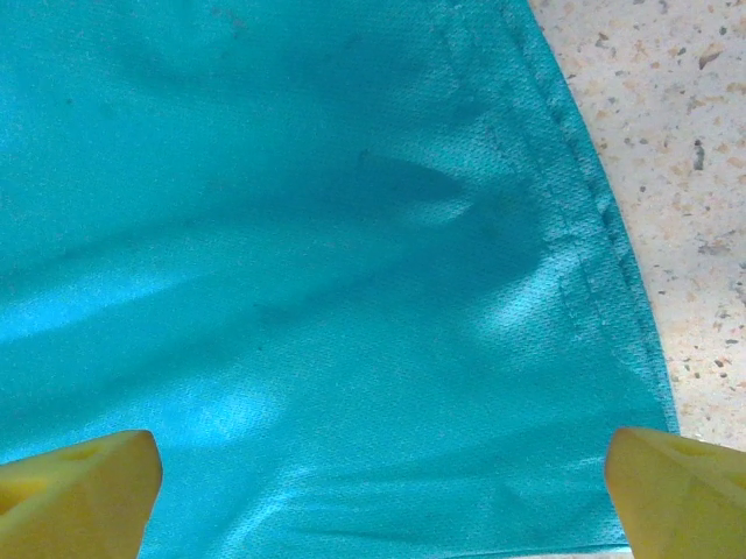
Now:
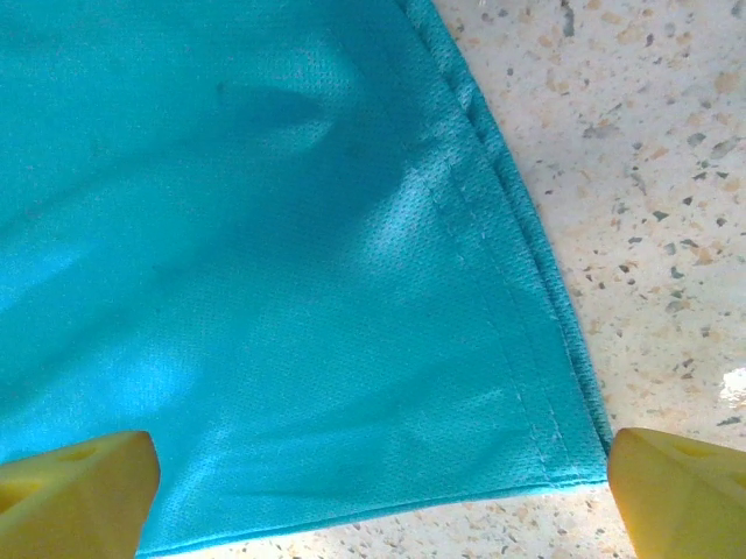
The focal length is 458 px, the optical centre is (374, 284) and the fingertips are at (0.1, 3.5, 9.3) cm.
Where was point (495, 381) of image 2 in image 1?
[598, 448]
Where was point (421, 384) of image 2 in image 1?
[522, 444]
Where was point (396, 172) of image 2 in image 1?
[533, 259]
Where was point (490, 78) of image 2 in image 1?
[624, 191]
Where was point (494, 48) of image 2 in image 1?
[631, 167]
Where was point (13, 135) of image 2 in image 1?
[126, 160]
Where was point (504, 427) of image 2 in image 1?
[601, 489]
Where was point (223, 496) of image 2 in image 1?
[292, 533]
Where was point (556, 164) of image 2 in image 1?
[671, 270]
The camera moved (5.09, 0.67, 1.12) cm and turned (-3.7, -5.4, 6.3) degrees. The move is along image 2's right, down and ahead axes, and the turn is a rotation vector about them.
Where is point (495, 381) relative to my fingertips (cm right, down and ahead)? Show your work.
Same point in image 1: (598, 448)
Lens distortion: small
Without the rotation = (598, 448) rotated by (3.7, 5.4, -6.3) degrees = (665, 395)
Disparity in x = 665 - 495 = 170 px
Pixels from centre = 665 - 374 = 291 px
Depth = (focal length * move right - pixels from centre * move ahead) / disparity = (458 * 5.09 - 291 * 1.12) / 170 = (2331.22 - 325.92) / 170 = 2005.3 / 170 = 11.8 cm
Right of the camera = (x - centre x) * depth / focal length = (495 - 374) * 11.8 / 458 = 3.1 cm
Down from the camera = (y - centre y) * depth / focal length = (381 - 284) * 11.8 / 458 = 2.5 cm
Offset = (right, down, depth) - fingertips = (3.1, 2.5, 11.8) - (0.1, 3.5, 9.3) = (3.0, -1.0, 2.5) cm
Would closing now pinch that exact spot? no
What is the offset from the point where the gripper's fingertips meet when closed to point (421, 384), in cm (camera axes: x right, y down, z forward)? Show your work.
Same point in image 1: (522, 444)
Lens distortion: small
Without the rotation = (522, 444) rotated by (3.7, 5.4, -6.3) degrees = (583, 397)
Disparity in x = 583 - 421 = 162 px
Pixels from centre = 583 - 374 = 209 px
Depth = (focal length * move right - pixels from centre * move ahead) / disparity = (458 * 5.09 - 209 * 1.12) / 162 = (2331.22 - 234.08) / 162 = 2097.14 / 162 = 12.9 cm
Right of the camera = (x - centre x) * depth / focal length = (421 - 374) * 12.9 / 458 = 1.3 cm
Down from the camera = (y - centre y) * depth / focal length = (384 - 284) * 12.9 / 458 = 2.8 cm
Offset = (right, down, depth) - fingertips = (1.3, 2.8, 12.9) - (0.1, 3.5, 9.3) = (1.2, -0.7, 3.6) cm
Would closing now pinch that exact spot? no
